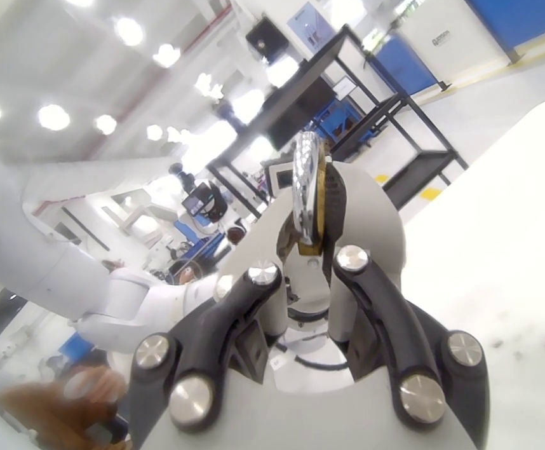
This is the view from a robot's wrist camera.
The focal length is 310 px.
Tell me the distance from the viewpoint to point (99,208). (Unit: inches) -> 219.4 in
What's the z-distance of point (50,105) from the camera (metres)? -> 4.547 m
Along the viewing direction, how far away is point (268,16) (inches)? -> 128.6 in
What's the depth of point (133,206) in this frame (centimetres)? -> 592.0 cm
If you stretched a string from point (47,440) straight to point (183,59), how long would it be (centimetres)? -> 552.8 cm
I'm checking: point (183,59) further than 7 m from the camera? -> Nope
